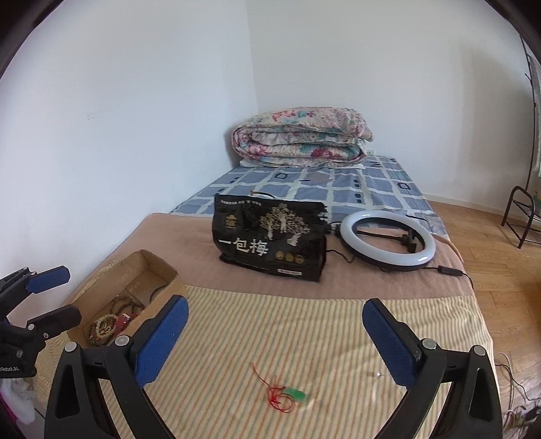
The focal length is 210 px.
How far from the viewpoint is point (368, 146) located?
4.471ft

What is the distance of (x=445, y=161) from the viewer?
1.16 m

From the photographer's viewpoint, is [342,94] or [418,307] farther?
[342,94]

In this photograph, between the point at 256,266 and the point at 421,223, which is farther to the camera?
the point at 421,223

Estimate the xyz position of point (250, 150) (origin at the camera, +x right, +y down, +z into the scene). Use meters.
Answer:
(-0.113, -0.385, 1.133)

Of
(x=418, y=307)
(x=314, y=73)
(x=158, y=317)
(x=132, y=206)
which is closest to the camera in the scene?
(x=158, y=317)

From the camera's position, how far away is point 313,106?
134.7cm

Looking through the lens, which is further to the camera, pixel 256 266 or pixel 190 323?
pixel 256 266

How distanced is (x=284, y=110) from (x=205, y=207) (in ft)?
2.30

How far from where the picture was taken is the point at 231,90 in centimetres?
112.3

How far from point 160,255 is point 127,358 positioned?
1.698ft

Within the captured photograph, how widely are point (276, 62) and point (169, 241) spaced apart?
1436 millimetres

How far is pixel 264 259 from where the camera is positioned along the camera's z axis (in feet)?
1.36

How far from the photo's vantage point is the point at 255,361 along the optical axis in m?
0.26

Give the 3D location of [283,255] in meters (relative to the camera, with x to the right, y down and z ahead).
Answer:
(0.024, 0.068, 0.393)

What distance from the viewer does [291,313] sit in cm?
32.9

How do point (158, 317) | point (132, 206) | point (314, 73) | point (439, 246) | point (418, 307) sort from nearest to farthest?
point (158, 317)
point (418, 307)
point (439, 246)
point (132, 206)
point (314, 73)

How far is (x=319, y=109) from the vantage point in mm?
977

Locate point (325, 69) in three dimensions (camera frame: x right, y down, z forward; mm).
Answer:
(375, -1057, 1177)

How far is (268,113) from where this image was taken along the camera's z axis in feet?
3.48

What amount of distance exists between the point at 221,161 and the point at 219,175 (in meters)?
0.09

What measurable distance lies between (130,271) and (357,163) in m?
1.09

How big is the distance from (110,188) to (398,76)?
1714 millimetres
